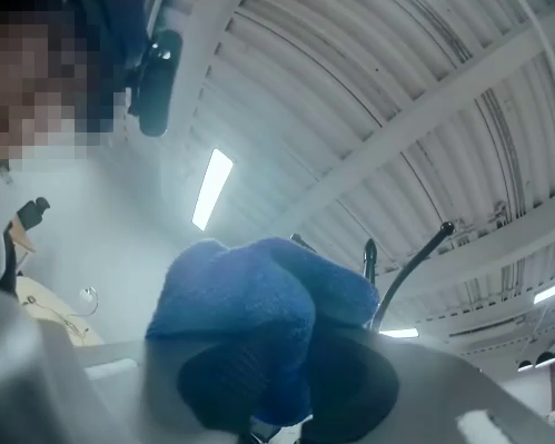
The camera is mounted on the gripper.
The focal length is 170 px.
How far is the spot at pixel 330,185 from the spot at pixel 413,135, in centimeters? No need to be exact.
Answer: 72
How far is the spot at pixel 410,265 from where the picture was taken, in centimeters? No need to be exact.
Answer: 21
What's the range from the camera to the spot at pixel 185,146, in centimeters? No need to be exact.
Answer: 208
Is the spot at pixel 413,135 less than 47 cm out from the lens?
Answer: No.
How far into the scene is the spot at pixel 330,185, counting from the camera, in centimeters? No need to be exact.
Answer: 134
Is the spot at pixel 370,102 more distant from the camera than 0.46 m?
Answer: Yes.
